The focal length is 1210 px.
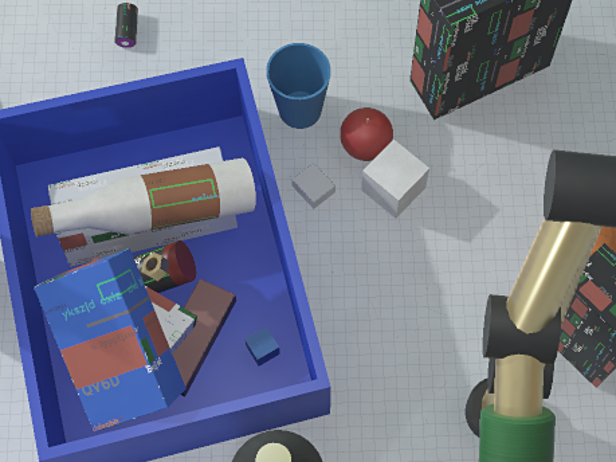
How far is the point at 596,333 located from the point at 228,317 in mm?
420

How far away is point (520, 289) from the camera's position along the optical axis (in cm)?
96.3

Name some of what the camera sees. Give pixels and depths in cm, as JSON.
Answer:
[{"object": "battery", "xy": [126, 24], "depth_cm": 151.9}, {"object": "box", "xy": [608, 316], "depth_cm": 121.8}, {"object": "cup", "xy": [298, 79], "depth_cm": 148.5}]

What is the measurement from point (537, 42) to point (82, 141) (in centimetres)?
55.6

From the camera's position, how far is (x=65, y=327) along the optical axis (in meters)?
1.23

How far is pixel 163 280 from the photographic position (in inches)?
53.16

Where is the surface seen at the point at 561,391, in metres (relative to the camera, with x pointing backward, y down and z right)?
(-1.362, 0.183, 0.289)

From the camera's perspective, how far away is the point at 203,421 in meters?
1.24

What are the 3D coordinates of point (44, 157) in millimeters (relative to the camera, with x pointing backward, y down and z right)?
(-1473, -88, -315)

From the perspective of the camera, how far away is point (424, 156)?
1475 mm

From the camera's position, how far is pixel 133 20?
1.53m

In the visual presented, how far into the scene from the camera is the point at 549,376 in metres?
1.15

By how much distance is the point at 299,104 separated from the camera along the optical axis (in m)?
1.41
